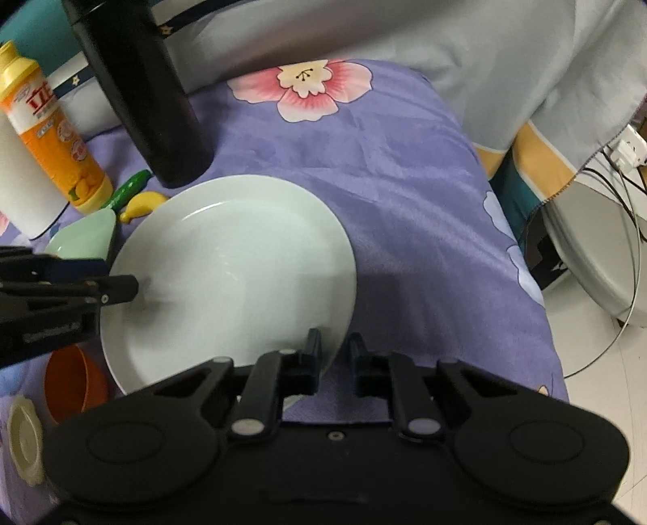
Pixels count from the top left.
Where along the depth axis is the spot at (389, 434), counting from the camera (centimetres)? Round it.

6 cm

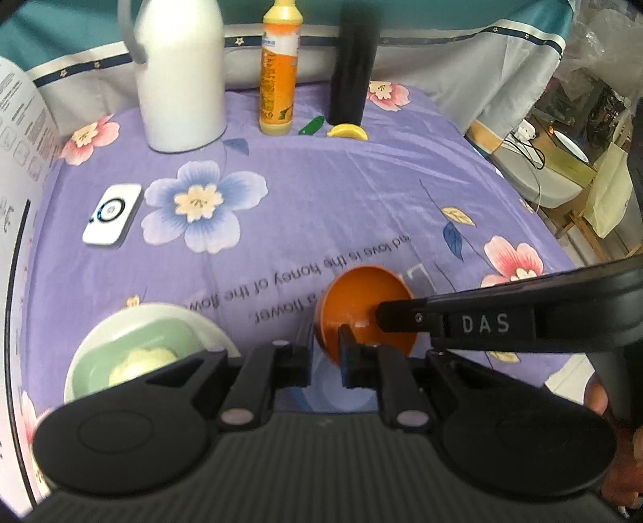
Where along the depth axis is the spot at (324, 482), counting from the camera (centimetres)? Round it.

4 cm

